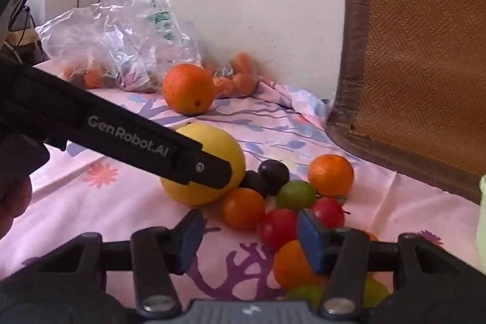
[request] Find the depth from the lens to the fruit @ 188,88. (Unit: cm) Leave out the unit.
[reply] 35.9
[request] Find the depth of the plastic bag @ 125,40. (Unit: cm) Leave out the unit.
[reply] 44.6
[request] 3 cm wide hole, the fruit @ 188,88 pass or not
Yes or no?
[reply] No.
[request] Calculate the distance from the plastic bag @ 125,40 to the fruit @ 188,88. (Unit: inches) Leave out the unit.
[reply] 7.2
